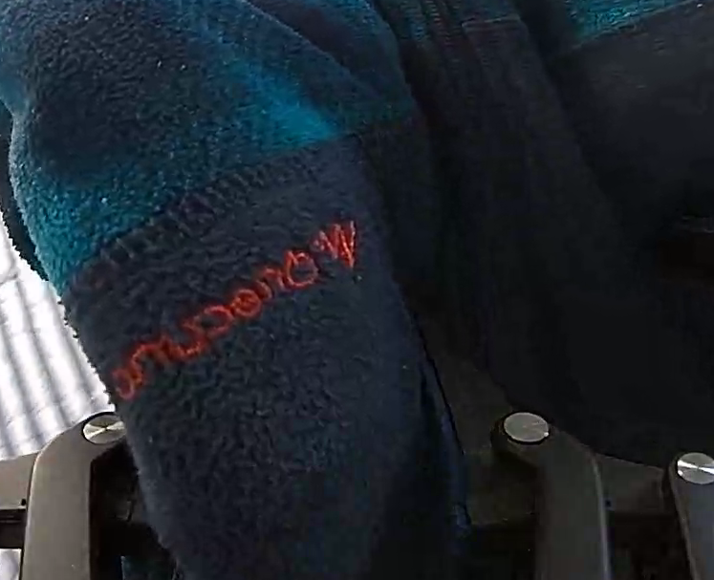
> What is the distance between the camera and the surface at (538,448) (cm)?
7.9cm.
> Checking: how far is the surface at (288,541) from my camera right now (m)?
0.068m.
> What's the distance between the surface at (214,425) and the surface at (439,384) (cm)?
3.9cm.
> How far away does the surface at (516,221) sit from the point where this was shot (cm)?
12.9cm.
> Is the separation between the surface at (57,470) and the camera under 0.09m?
Yes.
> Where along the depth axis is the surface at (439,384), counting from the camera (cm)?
9.3cm.
